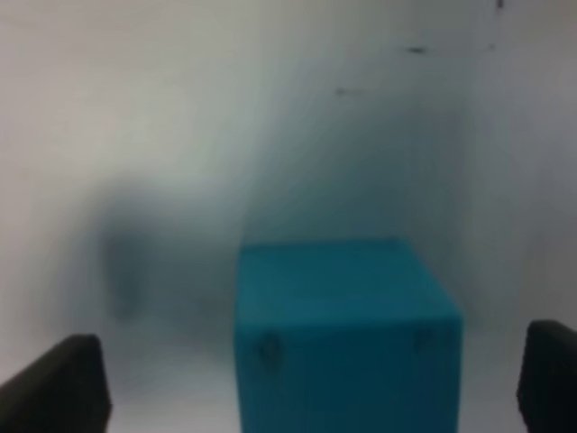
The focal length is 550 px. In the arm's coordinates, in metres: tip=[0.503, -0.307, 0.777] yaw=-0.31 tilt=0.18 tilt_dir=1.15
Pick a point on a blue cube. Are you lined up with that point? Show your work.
Blue cube: pixel (347, 334)
Going straight down, the gripper lands at: (301, 353)
Error right in the picture ~ 0.006 m
Error up in the picture ~ 0.014 m
Picture right, in the arm's axes = (cos(yaw), sin(yaw)) = (cos(-0.31), sin(-0.31)) = (0.952, -0.305)
Picture up, in the arm's axes = (-sin(yaw), cos(yaw)) = (0.305, 0.952)
Move = error right * picture right + error up * picture up = 0.006 * (0.952, -0.305) + 0.014 * (0.305, 0.952) = (0.010, 0.011) m
Target = tip + move = (0.503, -0.307) + (0.010, 0.011) = (0.513, -0.296) m
Length of the move = sqrt(0.010**2 + 0.011**2) = 0.015 m
Lined up (within 0.02 m)? 0.015 < 0.02, so yes
